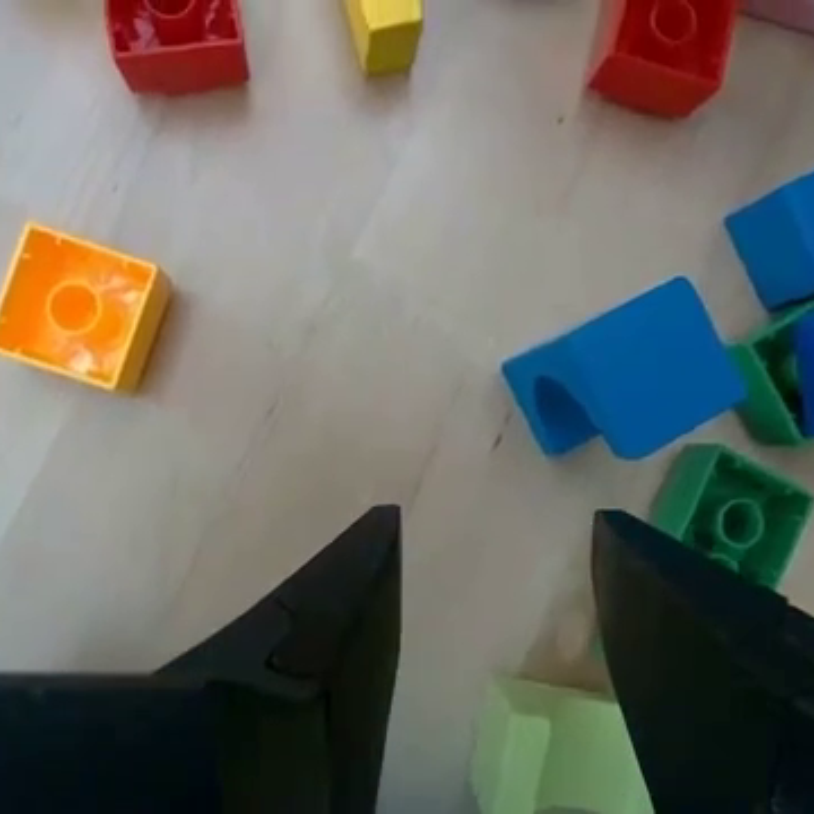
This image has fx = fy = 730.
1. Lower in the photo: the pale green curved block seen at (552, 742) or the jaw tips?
the pale green curved block seen at (552, 742)
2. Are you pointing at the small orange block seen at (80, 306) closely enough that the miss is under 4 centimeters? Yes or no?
no
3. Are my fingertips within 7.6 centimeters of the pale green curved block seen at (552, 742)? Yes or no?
no
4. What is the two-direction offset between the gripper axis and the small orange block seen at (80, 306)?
left: 8.9 centimeters, up: 2.0 centimeters
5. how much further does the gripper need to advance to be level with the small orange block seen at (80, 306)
7.5 centimeters
